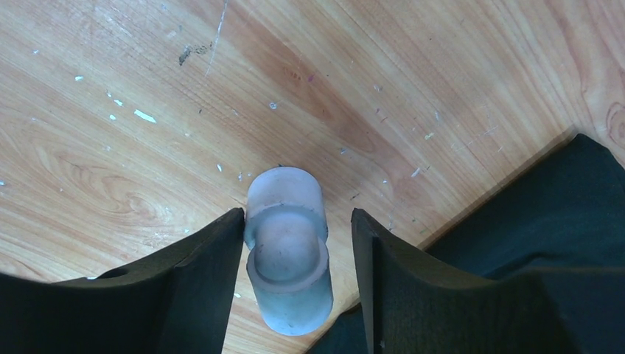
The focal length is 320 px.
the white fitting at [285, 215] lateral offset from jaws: Left by 3 millimeters.
